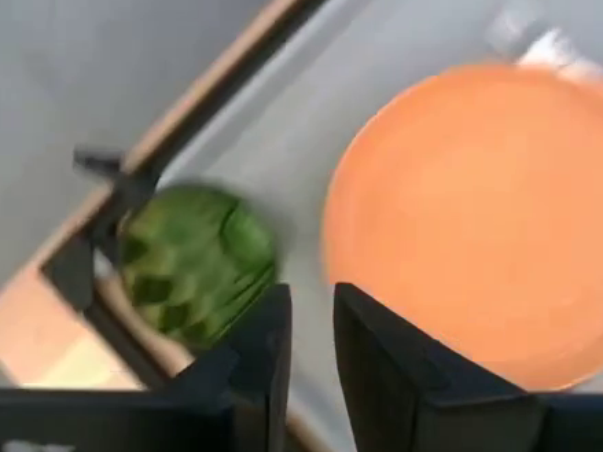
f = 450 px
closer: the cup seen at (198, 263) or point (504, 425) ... point (504, 425)
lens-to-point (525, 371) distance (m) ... 0.36
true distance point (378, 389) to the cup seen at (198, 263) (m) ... 0.31
